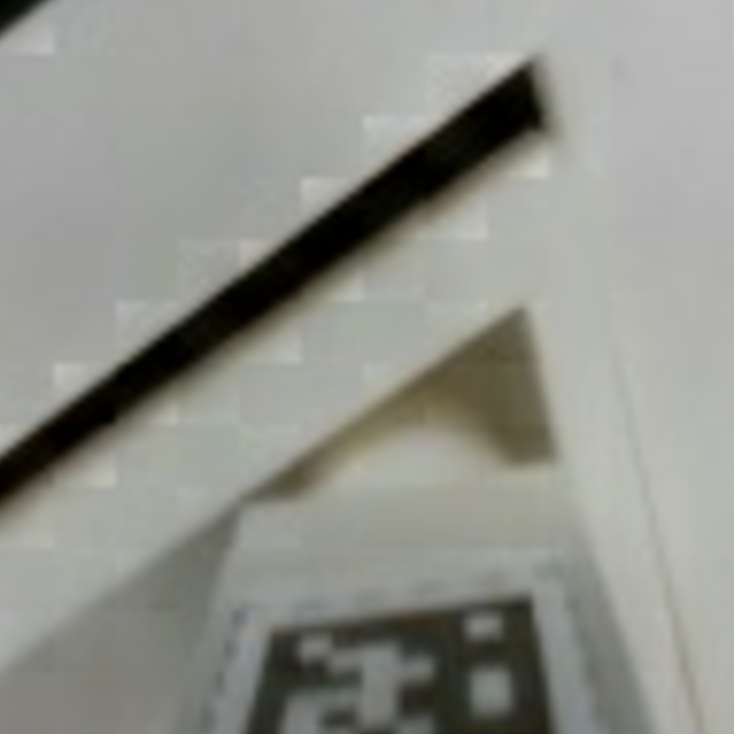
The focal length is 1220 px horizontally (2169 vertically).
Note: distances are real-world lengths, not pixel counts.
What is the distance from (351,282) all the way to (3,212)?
33 millimetres

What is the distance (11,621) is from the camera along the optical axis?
0.391 ft

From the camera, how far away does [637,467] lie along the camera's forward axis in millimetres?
115

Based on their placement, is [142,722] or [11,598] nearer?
[11,598]

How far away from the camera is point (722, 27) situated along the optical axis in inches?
4.35

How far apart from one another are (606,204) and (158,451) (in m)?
0.044

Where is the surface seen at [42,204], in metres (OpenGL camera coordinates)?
(-0.031, 0.009, -0.116)

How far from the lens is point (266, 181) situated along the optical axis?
114mm

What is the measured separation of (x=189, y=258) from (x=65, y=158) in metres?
0.013

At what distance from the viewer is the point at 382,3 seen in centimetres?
11.3

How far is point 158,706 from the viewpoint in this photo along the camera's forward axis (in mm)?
146

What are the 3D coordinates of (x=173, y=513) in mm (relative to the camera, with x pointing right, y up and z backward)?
(-18, -8, -117)

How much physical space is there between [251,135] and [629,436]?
3.9cm

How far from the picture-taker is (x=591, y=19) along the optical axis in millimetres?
111

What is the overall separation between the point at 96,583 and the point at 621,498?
0.166ft

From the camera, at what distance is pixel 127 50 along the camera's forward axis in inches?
4.50

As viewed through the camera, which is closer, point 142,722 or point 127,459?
point 127,459

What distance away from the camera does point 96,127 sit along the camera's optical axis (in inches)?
4.53

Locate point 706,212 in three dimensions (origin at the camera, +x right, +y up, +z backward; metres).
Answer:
(0.031, 0.008, -0.112)
